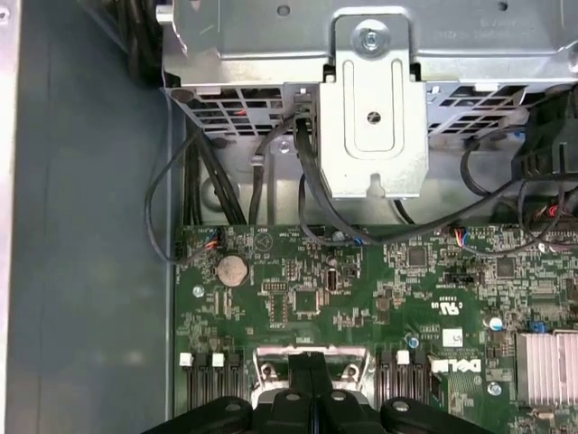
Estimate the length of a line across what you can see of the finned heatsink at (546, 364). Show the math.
True span ≈ 4.6 cm
Endpoints: (546, 334), (546, 405)
Span in the image = 405 - 334 = 71 px
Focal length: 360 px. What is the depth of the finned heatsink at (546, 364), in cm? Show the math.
Depth = focal length * true span / span in the image = 360 * 4.6 / 71 = 23.3 cm
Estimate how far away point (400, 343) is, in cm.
23.4
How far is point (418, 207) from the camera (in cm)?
25.2
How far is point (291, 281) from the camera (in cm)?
23.9
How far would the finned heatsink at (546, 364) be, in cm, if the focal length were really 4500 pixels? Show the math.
Depth = focal length * true span / span in the image = 4500 * 4.6 / 71 = 291.5 cm
